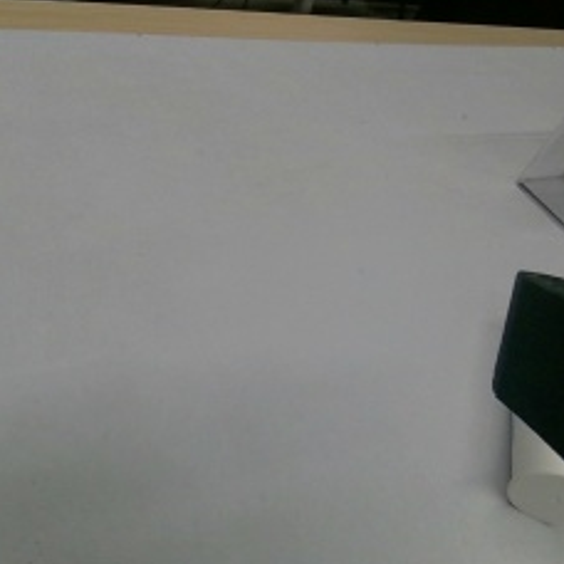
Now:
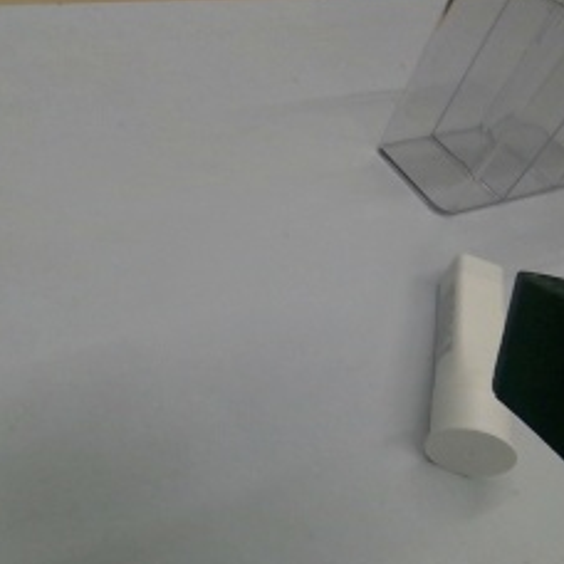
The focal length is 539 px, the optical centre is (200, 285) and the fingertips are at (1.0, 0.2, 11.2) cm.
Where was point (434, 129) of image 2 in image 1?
out of view
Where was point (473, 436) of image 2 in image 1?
[562, 483]
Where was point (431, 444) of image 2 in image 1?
[515, 487]
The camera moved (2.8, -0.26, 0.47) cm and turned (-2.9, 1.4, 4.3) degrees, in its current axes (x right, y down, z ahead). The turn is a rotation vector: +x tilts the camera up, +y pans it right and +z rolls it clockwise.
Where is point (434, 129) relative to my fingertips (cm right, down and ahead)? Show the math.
Match in image 1: out of view, so can't triangulate
Estimated depth ≈ 27.1 cm
Right of the camera = (x - centre x) · depth / focal length = (434 - 200) · 27.1 / 539 = 11.8 cm
Down from the camera = (y - centre y) · depth / focal length = (129 - 285) · 27.1 / 539 = -7.8 cm
Offset = (right, down, depth) - fingertips = (11.8, -7.8, 27.1) - (1.0, 0.2, 11.2) = (10.8, -8.0, 15.9) cm
If I closed now, would that point be between the fingertips? no
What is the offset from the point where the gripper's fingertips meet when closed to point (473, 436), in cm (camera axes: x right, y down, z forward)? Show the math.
Match in image 1: (562, 483)
Lens distortion: small
With the camera's turn undone = (562, 483) rotated by (2.9, -1.4, -4.3) degrees = (550, 424)
Disparity in x = 550 - 473 = 77 px
Pixels from centre = 550 - 200 = 350 px
Depth = (focal length · move right - pixels from centre · move ahead) / disparity = (539 · 2.8 - 350 · 0.47) / 77 = (1509.2 - 164.5) / 77 = 1344.7 / 77 = 17.5 cm
Right of the camera = (x - centre x) · depth / focal length = (473 - 200) · 17.5 / 539 = 8.9 cm
Down from the camera = (y - centre y) · depth / focal length = (436 - 285) · 17.5 / 539 = 4.9 cm
Offset = (right, down, depth) - fingertips = (8.9, 4.9, 17.5) - (1.0, 0.2, 11.2) = (7.9, 4.7, 6.3) cm
If I closed now, would that point be between the fingertips? no
